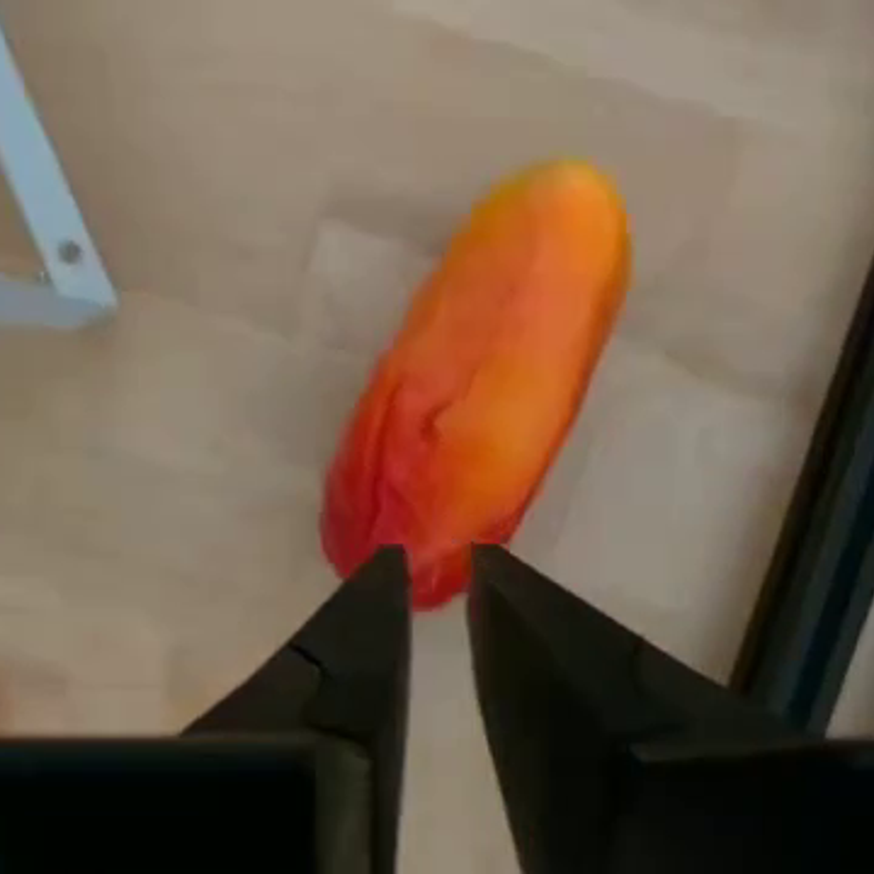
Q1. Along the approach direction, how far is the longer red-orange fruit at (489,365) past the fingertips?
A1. 0.075 m

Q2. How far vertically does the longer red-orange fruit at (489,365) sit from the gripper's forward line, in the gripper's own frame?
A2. 0.009 m up

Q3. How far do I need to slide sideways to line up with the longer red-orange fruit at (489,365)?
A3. 0.019 m to the right

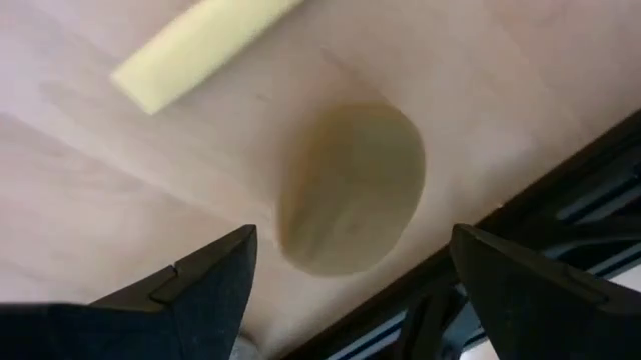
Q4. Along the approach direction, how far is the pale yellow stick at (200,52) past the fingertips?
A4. 0.018 m

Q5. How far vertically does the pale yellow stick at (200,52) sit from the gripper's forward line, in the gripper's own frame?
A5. 0.058 m up

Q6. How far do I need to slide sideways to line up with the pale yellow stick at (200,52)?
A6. 0.051 m to the left

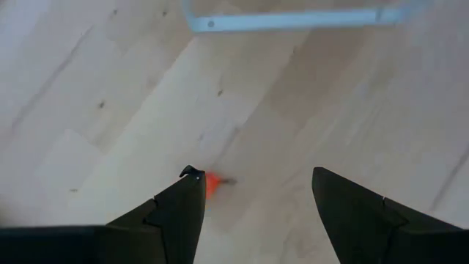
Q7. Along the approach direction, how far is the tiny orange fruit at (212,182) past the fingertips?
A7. 0.094 m

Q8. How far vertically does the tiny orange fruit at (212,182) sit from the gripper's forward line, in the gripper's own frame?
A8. 0.062 m down

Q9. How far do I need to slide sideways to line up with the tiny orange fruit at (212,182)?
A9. 0.032 m to the left

